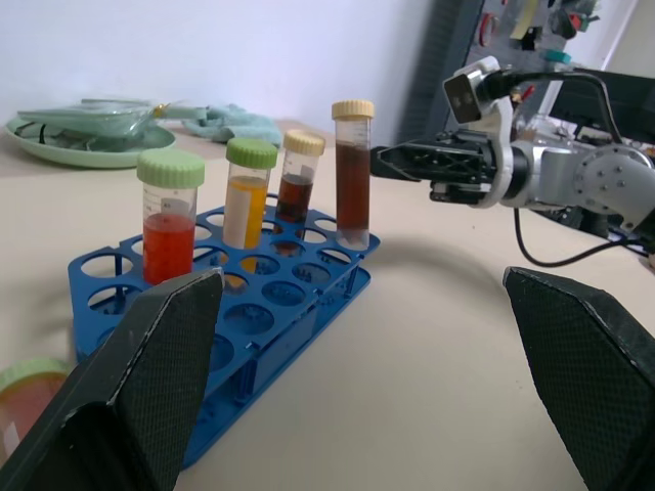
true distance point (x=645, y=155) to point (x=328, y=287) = 290 mm
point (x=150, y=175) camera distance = 208 mm
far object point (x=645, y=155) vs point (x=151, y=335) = Point (x=645, y=155)
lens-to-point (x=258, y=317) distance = 231 mm
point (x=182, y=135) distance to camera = 708 mm
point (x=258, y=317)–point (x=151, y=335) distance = 168 mm
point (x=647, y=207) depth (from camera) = 326 mm
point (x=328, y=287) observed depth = 263 mm
